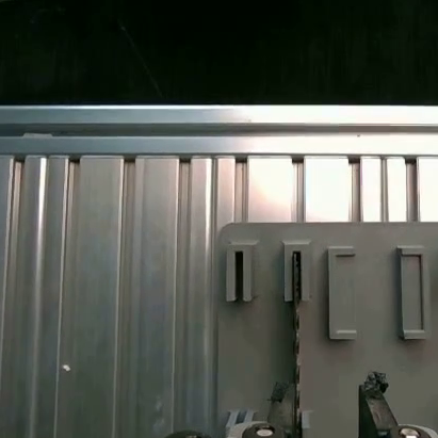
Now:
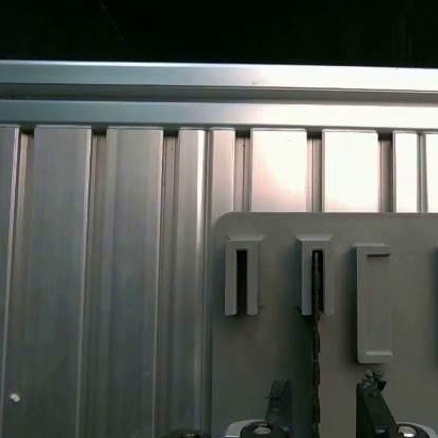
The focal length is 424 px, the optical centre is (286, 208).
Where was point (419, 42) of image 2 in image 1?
[419, 54]
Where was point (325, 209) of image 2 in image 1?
[306, 219]
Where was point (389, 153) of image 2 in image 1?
[358, 174]
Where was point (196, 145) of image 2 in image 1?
[205, 170]
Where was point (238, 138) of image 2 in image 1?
[237, 163]
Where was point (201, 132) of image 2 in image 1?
[209, 160]
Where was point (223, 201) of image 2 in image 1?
[226, 214]
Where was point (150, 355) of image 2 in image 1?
[170, 333]
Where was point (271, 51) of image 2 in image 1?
[278, 66]
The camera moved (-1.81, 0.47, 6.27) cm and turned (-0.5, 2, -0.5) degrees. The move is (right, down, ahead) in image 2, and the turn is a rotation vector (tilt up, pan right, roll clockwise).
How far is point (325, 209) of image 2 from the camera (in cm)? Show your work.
In image 1: (306, 219)
Lens distortion: small
Without the rotation = (306, 219) rotated by (0.5, -2, 0.5) degrees = (291, 215)
Shift in x = 291 - 325 = -34 px
Pixels from centre = 291 - 286 = 5 px
Depth = (focal length * move right - pixels from centre * move ahead) / shift = (424 * (-1.81) - 5 * 6.27) / (-34) = (-767.44 - 31.35) / (-34) = -798.79 / (-34) = 23.5 cm
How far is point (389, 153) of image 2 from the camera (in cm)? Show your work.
In image 1: (358, 174)
Lens distortion: small
Without the rotation = (358, 174) rotated by (0.5, -2, 0.5) degrees = (343, 171)
Shift in x = 343 - 389 = -46 px
Pixels from centre = 343 - 286 = 57 px
Depth = (focal length * move right - pixels from centre * move ahead) / shift = (424 * (-1.81) - 57 * 6.27) / (-46) = (-767.44 - 357.39) / (-46) = -1124.83 / (-46) = 24.5 cm
